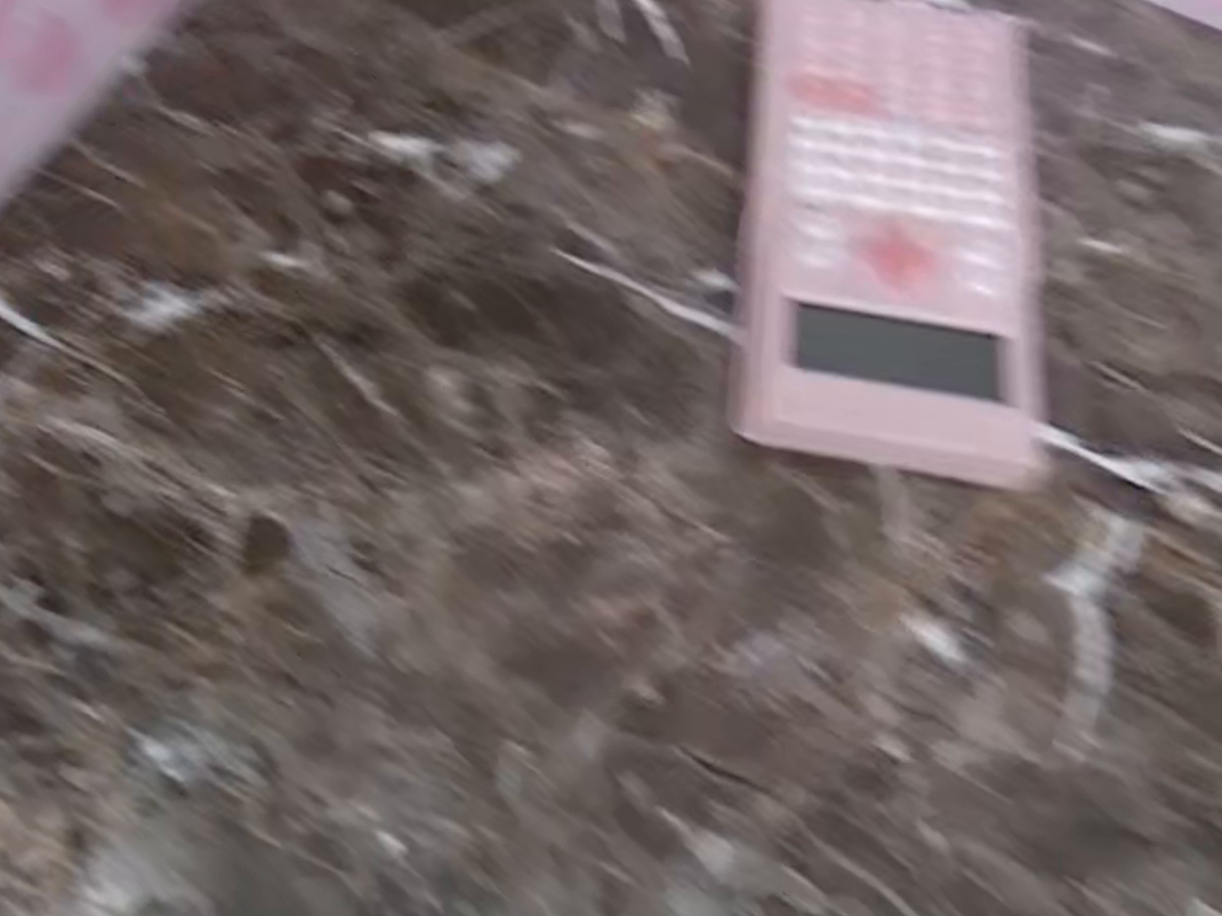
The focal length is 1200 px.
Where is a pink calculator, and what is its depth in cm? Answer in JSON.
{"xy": [884, 244], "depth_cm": 35.4}
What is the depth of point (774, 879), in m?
0.281
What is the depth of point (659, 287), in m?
0.363
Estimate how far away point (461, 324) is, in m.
0.354
